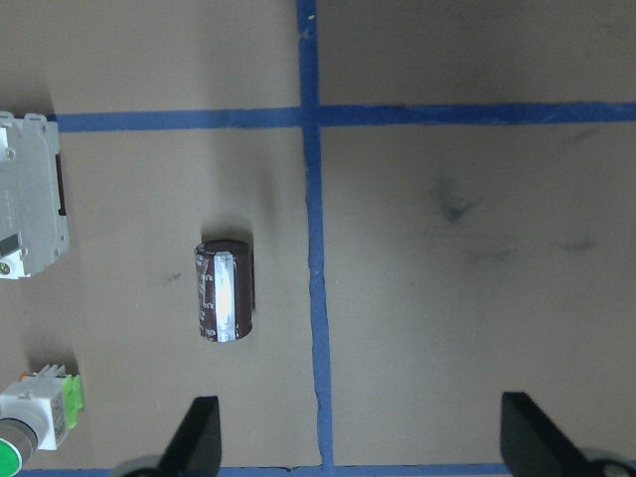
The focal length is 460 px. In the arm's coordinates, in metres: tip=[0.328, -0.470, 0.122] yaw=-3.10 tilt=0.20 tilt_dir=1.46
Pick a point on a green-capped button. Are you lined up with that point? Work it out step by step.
Green-capped button: at (35, 422)
Going straight down, the gripper lands at: (347, 282)
Gap right in the picture ≈ -0.176 m
Gap up in the picture ≈ -0.070 m
Picture right, in the arm's axes = (cos(yaw), sin(yaw)) = (cos(-3.10), sin(-3.10)) = (-0.999, -0.042)
Picture up, in the arm's axes = (-sin(yaw), cos(yaw)) = (0.042, -0.999)
Move = gap right × picture right + gap up × picture up = -0.176 × (-0.999, -0.042) + (-0.070) × (0.042, -0.999) = (0.173, 0.077) m
Goal = tip + move = (0.328, -0.470) + (0.173, 0.077) = (0.501, -0.393) m
Length of the move = √(0.173² + 0.077²) = 0.189 m
Lined up (within 0.02 m)? 0.189 ≥ 0.02, so no
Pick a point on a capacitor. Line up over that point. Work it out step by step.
Capacitor: at (225, 289)
Going straight down, the gripper lands at: (347, 282)
Gap right in the picture ≈ -0.065 m
Gap up in the picture ≈ 0.008 m
Picture right, in the arm's axes = (cos(yaw), sin(yaw)) = (cos(-3.10), sin(-3.10)) = (-0.999, -0.042)
Picture up, in the arm's axes = (-sin(yaw), cos(yaw)) = (0.042, -0.999)
Move = gap right × picture right + gap up × picture up = -0.065 × (-0.999, -0.042) + 0.008 × (0.042, -0.999) = (0.065, -0.005) m
Goal = tip + move = (0.328, -0.470) + (0.065, -0.005) = (0.393, -0.475) m
Length of the move = √(0.065² + (-0.005)²) = 0.065 m
Lined up before moving (within 0.02 m)? 0.065 ≥ 0.02, so no
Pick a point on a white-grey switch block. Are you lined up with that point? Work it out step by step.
White-grey switch block: at (26, 195)
Going straight down, the gripper lands at: (347, 282)
Gap right in the picture ≈ -0.158 m
Gap up in the picture ≈ 0.060 m
Picture right, in the arm's axes = (cos(yaw), sin(yaw)) = (cos(-3.10), sin(-3.10)) = (-0.999, -0.042)
Picture up, in the arm's axes = (-sin(yaw), cos(yaw)) = (0.042, -0.999)
Move = gap right × picture right + gap up × picture up = -0.158 × (-0.999, -0.042) + 0.060 × (0.042, -0.999) = (0.160, -0.053) m
Goal = tip + move = (0.328, -0.470) + (0.160, -0.053) = (0.488, -0.523) m
Length of the move = √(0.160² + (-0.053)²) = 0.169 m
Lined up (within 0.02 m)? 0.169 ≥ 0.02, so no
